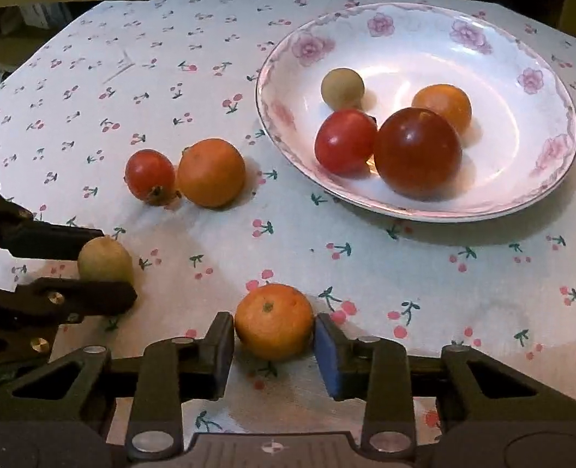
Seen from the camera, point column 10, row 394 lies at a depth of 6.0cm.
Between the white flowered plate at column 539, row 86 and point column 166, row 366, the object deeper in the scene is the white flowered plate at column 539, row 86.
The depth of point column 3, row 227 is 14.9cm.
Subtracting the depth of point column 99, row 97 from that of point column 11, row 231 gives -12.4cm.
